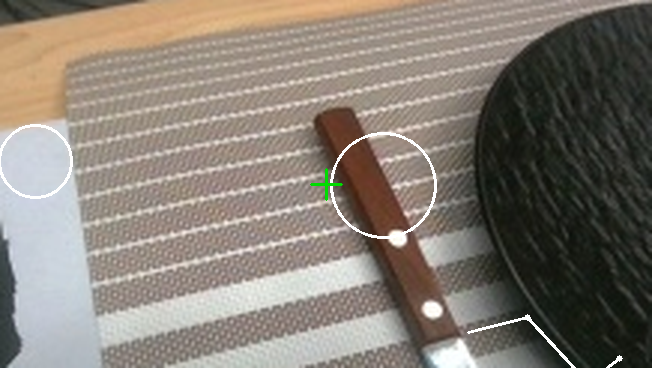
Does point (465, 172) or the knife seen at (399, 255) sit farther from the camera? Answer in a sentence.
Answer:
Ranking point (465, 172) and the knife seen at (399, 255) by depth, the farther comes out as point (465, 172).
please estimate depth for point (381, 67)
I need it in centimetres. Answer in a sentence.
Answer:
The distance from the camera to point (381, 67) is 28.6cm.
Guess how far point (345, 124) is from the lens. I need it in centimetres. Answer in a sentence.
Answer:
Point (345, 124) appears at a camera distance of 24.5cm.
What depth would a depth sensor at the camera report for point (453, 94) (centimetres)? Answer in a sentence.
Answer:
Relative to the camera, point (453, 94) sits at a depth of 27.6cm.
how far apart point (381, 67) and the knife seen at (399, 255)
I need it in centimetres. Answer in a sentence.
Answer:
The segment joining point (381, 67) and the knife seen at (399, 255) has a length of 10.5cm.
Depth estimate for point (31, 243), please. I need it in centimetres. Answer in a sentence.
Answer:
Seen from the camera, point (31, 243) lies at a depth of 21.7cm.
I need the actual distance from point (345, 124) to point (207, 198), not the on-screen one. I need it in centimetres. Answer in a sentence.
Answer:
The distance separating point (345, 124) and point (207, 198) is roughly 5.8cm.
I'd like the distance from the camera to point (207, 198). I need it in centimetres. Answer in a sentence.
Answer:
The distance between the lens and point (207, 198) is 23.4cm.
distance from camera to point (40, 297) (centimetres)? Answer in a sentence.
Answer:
Point (40, 297) appears at a camera distance of 20.4cm.
